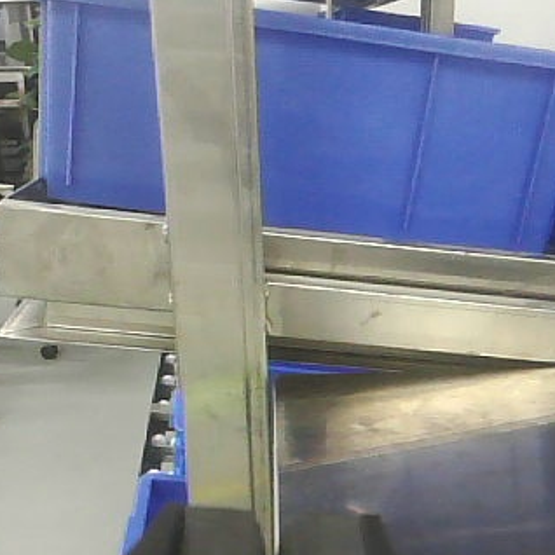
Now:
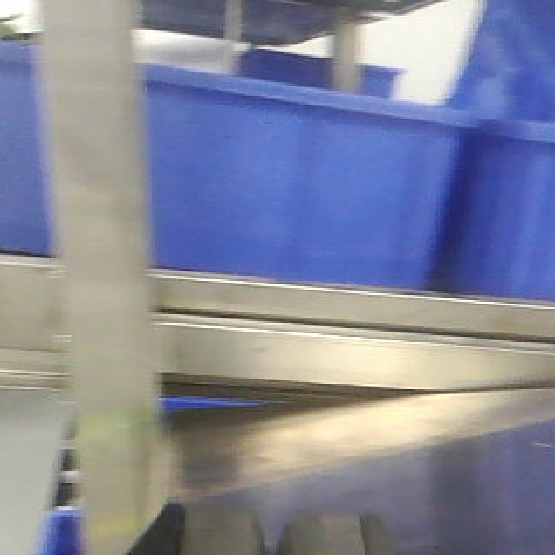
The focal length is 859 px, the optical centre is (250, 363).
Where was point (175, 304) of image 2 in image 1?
[286, 264]
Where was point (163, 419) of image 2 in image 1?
[273, 386]
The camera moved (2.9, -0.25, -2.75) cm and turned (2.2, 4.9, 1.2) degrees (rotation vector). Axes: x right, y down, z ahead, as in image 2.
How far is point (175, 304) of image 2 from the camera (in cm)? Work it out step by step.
In image 1: (286, 264)
Lens distortion: small
With the camera's turn undone = (286, 264) rotated by (-2.2, -4.9, -1.2) degrees = (211, 297)
Parallax in x = 211 - 175 = 36 px
Pixels from centre = 211 - 250 = -39 px
Depth = (focal length * move right - pixels from centre * move ahead) / parallax = (859 * 2.9 - (-39) * (-2.75)) / 36 = (2491.1 - 107.25) / 36 = 2383.85 / 36 = 66.2 cm
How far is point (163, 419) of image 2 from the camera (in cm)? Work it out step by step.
In image 1: (273, 386)
Lens distortion: small
With the camera's turn undone = (273, 386) rotated by (-2.2, -4.9, -1.2) degrees = (200, 419)
Parallax in x = 200 - 163 = 37 px
Pixels from centre = 200 - 250 = -50 px
Depth = (focal length * move right - pixels from centre * move ahead) / parallax = (859 * 2.9 - (-50) * (-2.75)) / 37 = (2491.1 - 137.5) / 37 = 2353.6 / 37 = 63.6 cm
